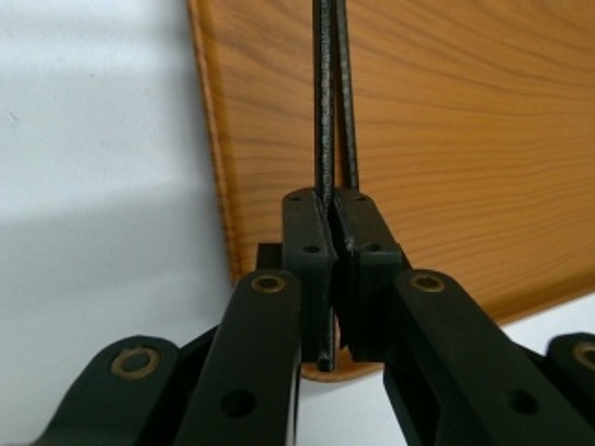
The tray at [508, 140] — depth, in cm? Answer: Approximately 18 cm.
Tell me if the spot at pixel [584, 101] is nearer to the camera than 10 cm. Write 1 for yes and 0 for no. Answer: 0
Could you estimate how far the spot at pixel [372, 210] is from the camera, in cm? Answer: Looks like 9 cm.
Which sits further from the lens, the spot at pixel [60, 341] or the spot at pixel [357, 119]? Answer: That would be the spot at pixel [357, 119].
